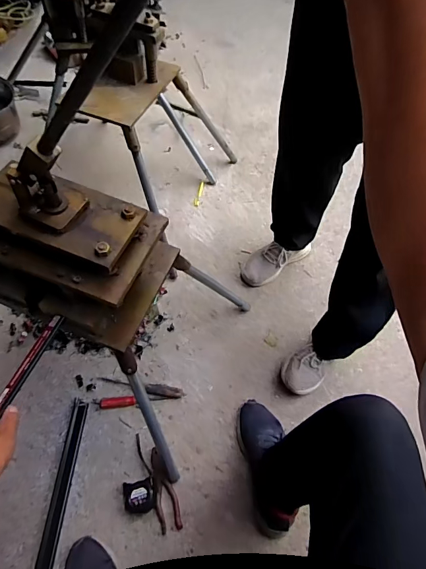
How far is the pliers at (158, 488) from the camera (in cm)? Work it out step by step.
Edge pixels: (155, 447), (177, 530)
Real size across the view ~ 19.9 cm
Apparent size = sqrt((177 - 155)**2 + (530 - 447)**2) = 86 px
Focal length ~ 380 px
Depth = focal length * real size / apparent size = 380 * 19.9 / 86 = 87.9 cm
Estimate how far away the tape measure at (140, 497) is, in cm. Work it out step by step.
Edge pixels: (138, 480), (138, 514)
Real size across the view ~ 7.6 cm
Apparent size = 514 - 480 = 34 px
Depth = focal length * real size / apparent size = 380 * 7.6 / 34 = 84.9 cm
